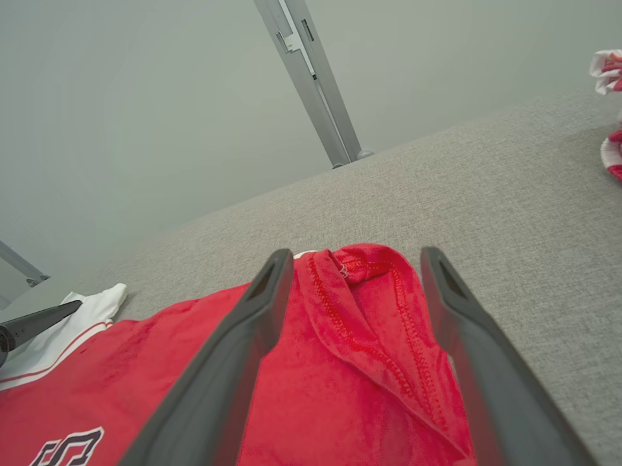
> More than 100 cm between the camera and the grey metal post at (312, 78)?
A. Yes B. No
B
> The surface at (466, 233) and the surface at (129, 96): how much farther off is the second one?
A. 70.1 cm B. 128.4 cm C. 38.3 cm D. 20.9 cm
C
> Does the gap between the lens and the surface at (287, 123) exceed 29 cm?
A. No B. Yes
B
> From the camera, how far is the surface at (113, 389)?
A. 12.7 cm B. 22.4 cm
B
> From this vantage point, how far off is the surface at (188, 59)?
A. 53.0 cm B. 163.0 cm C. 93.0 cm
A
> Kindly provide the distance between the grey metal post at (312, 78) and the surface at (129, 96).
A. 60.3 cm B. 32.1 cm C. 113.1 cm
B
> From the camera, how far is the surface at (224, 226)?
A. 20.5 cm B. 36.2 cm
B
